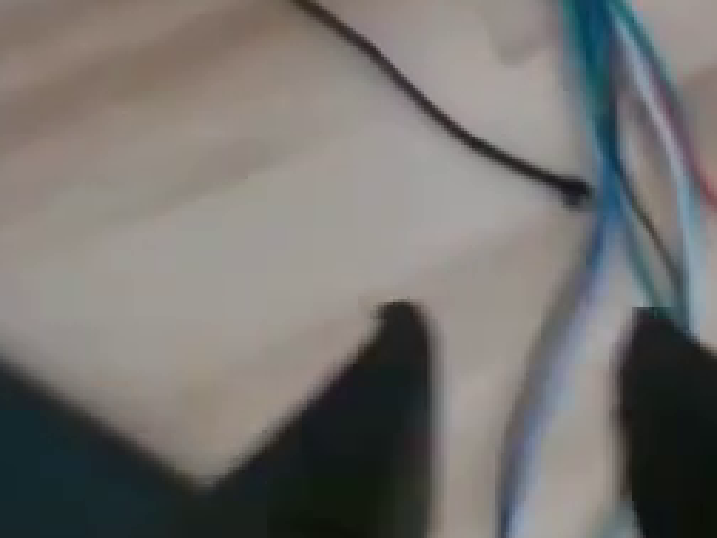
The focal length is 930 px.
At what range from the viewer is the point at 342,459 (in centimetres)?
6.9

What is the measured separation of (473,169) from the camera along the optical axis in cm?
24.1

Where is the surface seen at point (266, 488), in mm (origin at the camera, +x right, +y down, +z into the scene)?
(-6, 15, 65)

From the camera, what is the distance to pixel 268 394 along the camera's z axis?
0.820 feet

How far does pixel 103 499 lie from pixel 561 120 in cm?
15.4

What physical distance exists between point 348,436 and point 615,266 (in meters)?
0.203

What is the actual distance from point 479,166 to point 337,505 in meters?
0.187

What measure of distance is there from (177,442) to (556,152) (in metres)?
0.126

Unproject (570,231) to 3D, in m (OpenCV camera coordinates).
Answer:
(0.060, -0.011, 0.254)

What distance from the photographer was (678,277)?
0.874ft

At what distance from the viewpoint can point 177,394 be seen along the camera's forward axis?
245mm

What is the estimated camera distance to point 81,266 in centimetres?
22.7

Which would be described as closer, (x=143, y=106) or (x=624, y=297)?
(x=143, y=106)

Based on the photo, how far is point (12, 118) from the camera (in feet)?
0.697

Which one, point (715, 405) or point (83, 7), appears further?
point (83, 7)

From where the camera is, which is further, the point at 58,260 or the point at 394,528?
the point at 58,260

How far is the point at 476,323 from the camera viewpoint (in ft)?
0.842
